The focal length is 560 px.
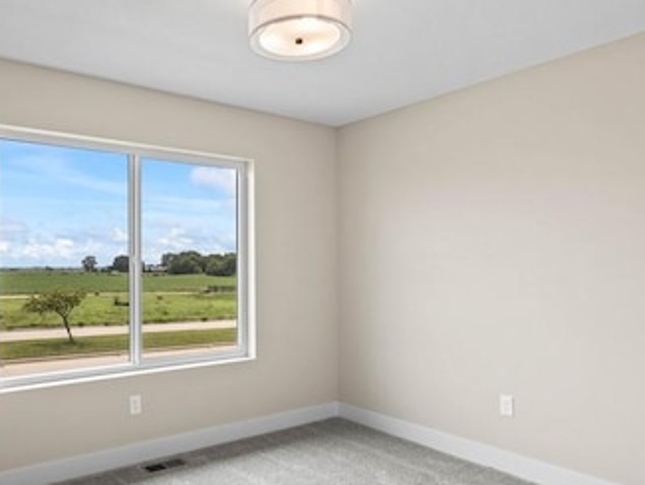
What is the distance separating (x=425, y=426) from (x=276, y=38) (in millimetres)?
2983

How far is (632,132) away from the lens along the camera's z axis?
131 inches

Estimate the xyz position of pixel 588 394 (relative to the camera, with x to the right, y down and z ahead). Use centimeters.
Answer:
(147, 87, 346)

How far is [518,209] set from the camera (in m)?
3.78

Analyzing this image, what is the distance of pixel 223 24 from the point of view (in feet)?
9.23

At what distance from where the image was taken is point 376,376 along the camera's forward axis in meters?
4.57

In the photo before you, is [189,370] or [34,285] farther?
[189,370]

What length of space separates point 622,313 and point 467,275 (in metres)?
0.95

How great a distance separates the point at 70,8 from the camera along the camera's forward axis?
2522 millimetres

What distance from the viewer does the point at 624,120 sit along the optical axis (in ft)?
11.0

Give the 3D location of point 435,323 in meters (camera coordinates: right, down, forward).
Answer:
(0.77, 0.58, 4.20)

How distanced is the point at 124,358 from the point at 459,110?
2.88 m

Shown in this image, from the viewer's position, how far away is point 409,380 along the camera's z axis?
4.33 m

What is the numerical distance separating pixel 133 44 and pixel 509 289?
8.96ft

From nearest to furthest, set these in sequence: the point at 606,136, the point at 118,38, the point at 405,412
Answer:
1. the point at 118,38
2. the point at 606,136
3. the point at 405,412

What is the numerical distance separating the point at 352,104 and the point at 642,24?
180 centimetres

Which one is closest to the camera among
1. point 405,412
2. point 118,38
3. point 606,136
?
point 118,38

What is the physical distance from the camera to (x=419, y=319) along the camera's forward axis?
429cm

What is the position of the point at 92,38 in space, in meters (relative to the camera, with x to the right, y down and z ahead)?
(-1.24, -1.08, 2.86)

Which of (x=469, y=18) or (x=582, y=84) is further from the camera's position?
(x=582, y=84)

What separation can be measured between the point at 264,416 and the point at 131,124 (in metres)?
2.41

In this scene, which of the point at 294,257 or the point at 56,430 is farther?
the point at 294,257

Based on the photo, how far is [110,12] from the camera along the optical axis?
259 centimetres
